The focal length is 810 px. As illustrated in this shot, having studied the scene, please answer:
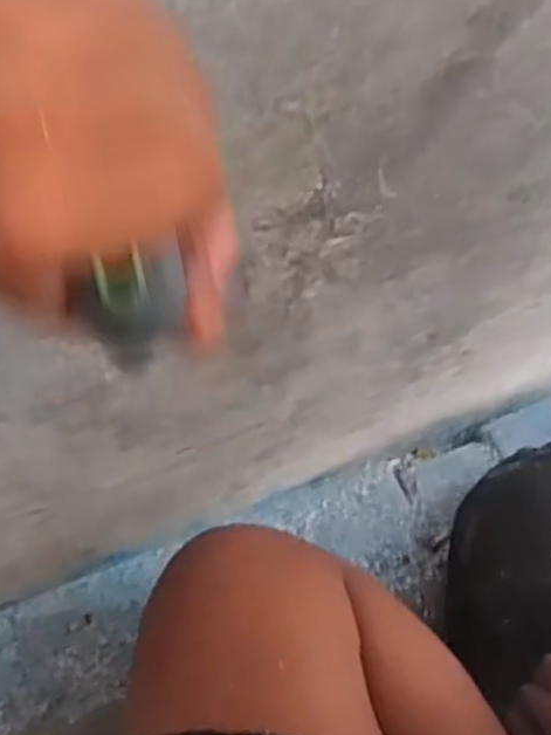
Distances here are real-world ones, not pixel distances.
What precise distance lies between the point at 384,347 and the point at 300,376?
0.268ft

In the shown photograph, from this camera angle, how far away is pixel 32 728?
2.471 ft

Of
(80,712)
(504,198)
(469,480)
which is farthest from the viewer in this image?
(469,480)

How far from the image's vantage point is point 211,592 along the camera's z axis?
649 millimetres

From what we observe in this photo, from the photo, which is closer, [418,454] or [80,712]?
[80,712]

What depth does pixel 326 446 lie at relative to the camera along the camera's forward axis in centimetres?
83.0

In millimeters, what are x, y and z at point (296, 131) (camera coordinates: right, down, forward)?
(12, -134, 466)

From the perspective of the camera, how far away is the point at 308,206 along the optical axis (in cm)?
52.4

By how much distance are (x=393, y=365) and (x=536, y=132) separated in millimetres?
258

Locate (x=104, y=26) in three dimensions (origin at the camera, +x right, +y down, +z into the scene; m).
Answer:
(-0.039, -0.078, 0.189)

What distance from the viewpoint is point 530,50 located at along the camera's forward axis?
0.488 meters

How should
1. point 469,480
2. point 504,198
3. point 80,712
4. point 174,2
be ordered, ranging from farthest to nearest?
point 469,480, point 80,712, point 504,198, point 174,2

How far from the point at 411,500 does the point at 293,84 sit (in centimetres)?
53.7

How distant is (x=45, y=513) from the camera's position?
0.713 m

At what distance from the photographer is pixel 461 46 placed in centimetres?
46.3

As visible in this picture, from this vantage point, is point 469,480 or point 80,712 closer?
point 80,712

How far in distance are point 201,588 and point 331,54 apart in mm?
418

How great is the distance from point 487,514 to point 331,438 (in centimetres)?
16.9

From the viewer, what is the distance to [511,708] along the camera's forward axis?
0.703 metres

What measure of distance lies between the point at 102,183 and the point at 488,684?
66.8cm

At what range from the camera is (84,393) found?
59.3cm

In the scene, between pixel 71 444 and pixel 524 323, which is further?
pixel 524 323

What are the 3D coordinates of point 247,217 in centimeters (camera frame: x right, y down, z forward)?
(-1.7, -9.3, 51.0)
